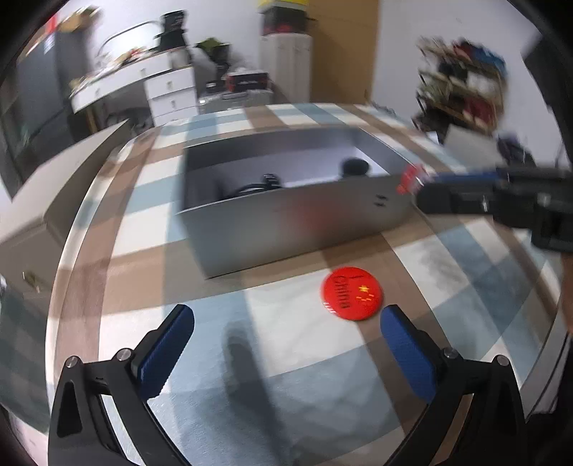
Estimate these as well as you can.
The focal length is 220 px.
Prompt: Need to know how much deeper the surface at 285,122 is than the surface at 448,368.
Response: About 333 mm

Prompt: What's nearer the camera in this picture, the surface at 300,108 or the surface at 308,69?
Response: The surface at 300,108

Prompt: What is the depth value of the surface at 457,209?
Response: About 83 mm

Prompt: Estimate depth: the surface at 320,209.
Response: About 143 mm

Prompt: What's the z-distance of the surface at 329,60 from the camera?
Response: About 1519 mm

